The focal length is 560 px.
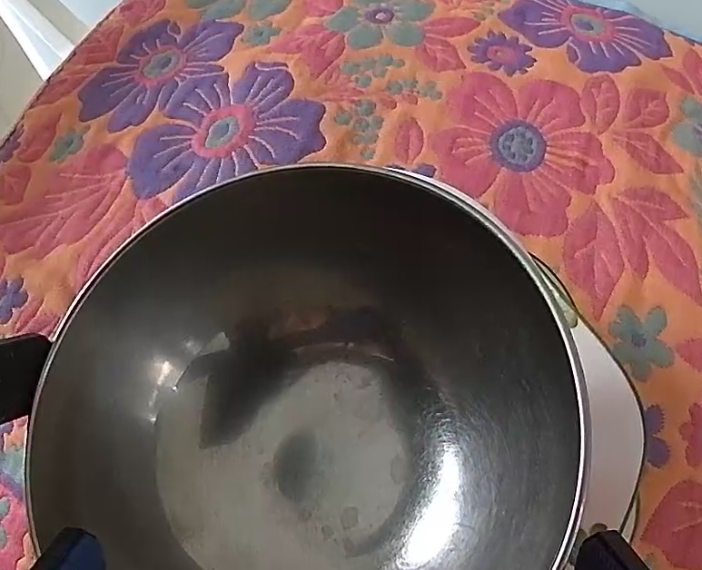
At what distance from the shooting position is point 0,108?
1.353 ft

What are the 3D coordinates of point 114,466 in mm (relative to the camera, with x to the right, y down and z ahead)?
(-62, 46, 132)

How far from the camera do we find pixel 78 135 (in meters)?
0.32

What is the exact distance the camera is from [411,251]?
131mm

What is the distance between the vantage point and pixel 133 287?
137 millimetres

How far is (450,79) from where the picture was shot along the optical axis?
12.09 inches

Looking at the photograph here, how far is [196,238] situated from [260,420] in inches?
2.03

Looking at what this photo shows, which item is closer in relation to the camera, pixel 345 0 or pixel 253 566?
pixel 253 566

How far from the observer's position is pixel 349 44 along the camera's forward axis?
1.078 ft

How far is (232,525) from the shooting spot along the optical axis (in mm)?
134

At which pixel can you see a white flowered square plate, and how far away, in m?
[614,422], 0.168 m

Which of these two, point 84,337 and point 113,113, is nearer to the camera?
point 84,337

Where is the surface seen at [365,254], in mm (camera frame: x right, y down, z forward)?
(4, -7, 137)

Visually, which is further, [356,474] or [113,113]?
[113,113]

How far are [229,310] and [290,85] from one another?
21.0 cm

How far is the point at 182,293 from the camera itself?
0.467 feet

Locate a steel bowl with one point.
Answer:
(319, 447)

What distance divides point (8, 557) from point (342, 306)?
21.0 centimetres

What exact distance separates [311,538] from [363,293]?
0.06 meters
